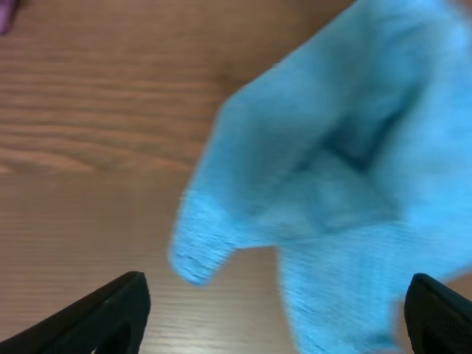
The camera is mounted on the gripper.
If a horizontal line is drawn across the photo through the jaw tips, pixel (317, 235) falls above it.
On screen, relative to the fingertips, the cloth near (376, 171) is higher.
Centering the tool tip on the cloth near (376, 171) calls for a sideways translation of 69 millimetres to the right.
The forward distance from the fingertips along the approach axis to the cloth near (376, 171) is 124 millimetres.
